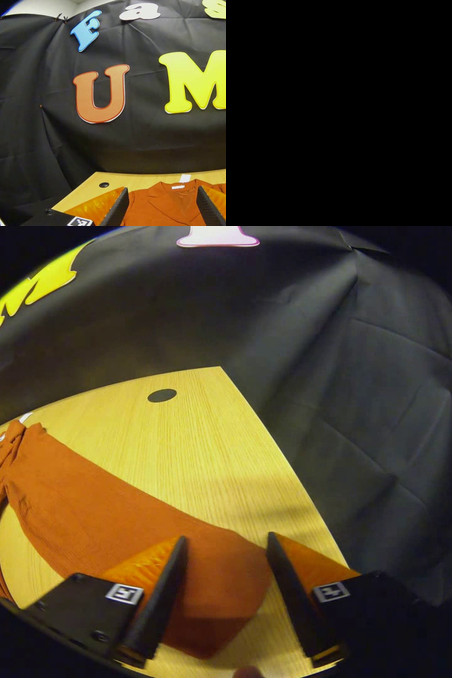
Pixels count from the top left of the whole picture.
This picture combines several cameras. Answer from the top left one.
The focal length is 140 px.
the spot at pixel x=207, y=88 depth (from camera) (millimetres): 492
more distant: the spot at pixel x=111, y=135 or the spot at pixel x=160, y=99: spot at pixel x=111, y=135
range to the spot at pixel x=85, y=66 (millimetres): 798
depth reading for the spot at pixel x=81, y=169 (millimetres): 878
